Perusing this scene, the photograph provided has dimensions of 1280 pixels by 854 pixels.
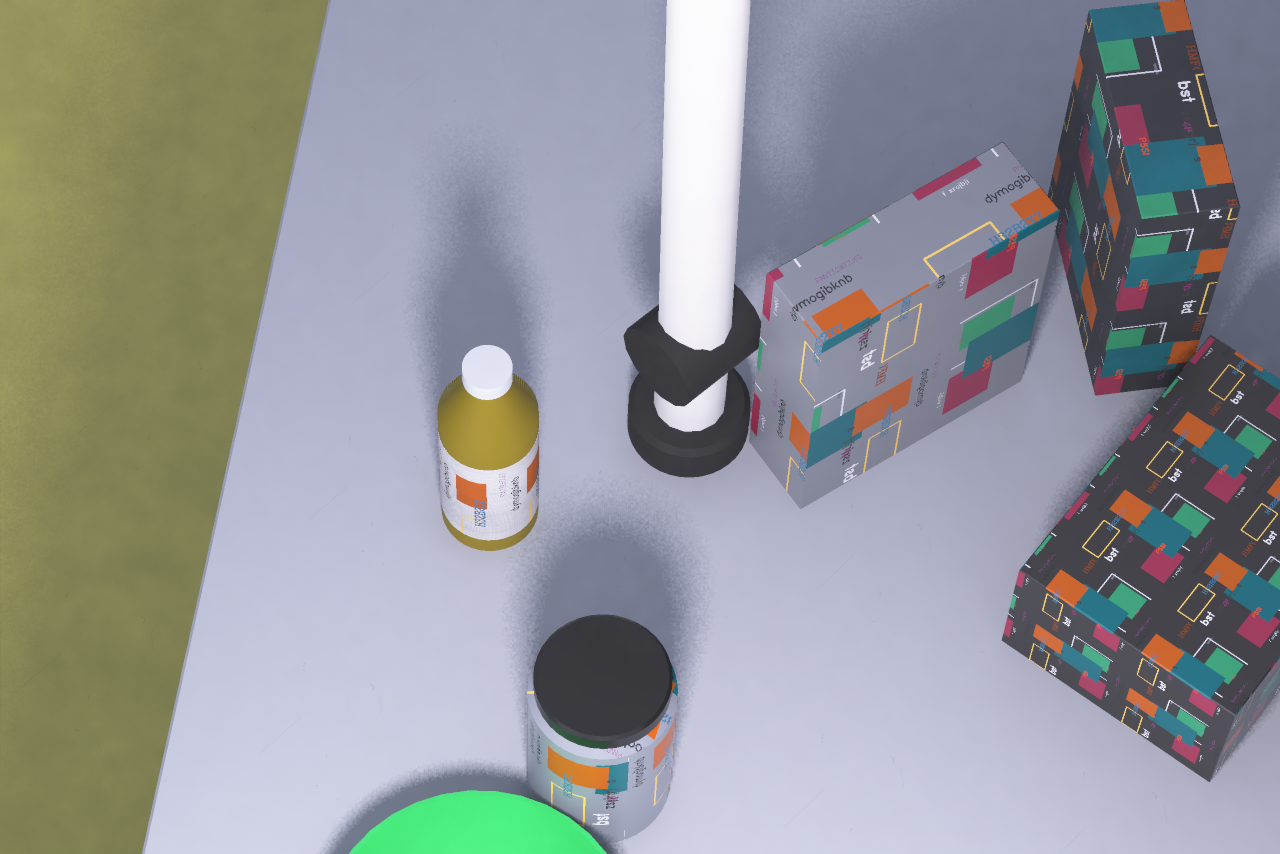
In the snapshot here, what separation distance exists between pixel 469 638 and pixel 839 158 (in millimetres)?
429

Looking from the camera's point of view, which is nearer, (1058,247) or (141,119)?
(1058,247)

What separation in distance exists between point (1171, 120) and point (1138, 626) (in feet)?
1.004

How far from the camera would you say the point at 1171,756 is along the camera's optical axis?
7.667ft

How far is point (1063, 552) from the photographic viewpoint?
2292 millimetres

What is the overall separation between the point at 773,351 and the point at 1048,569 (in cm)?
21.1

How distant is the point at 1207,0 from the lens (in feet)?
8.563

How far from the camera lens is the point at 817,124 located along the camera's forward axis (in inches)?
100.53

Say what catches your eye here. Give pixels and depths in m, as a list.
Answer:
- bottle (489,452): 2.282 m
- box (900,323): 2.272 m

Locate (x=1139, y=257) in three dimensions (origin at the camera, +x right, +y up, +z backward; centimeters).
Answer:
(30.2, 10.2, -230.9)

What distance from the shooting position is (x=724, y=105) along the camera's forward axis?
2087mm

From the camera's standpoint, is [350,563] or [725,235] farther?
[350,563]

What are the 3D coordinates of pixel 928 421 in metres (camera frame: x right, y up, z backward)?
(0.183, 0.003, -2.422)

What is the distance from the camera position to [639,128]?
2.548 metres

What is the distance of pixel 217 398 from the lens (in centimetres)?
319.7

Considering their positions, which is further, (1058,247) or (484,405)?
(1058,247)

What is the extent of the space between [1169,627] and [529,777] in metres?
0.392

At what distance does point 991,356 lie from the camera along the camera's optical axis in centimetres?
239.8
